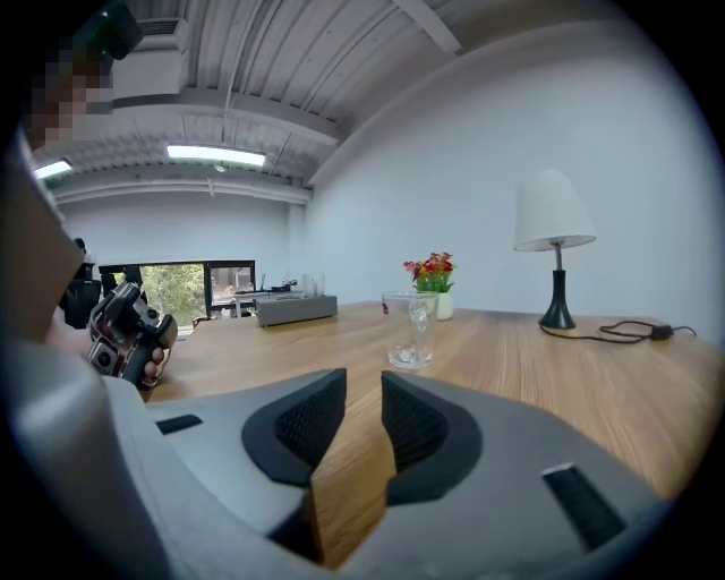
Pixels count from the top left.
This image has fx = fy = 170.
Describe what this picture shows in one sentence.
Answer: A gripper with dark textured pads is held over a wooden table with a clear glass, a pot of red and yellow flowers, a lamp with a white shade and a long grey box, in a room with a window at the back.
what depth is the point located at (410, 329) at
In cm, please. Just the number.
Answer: 20
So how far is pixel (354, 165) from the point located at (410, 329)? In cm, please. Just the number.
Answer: 224
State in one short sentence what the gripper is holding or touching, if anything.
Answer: The gripper is open and isn't holding anything.
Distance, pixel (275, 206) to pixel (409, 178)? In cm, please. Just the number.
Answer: 297
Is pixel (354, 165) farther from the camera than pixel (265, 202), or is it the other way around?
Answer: pixel (265, 202)
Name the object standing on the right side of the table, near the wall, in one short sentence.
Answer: It is a table lamp with a white shade and a black base.
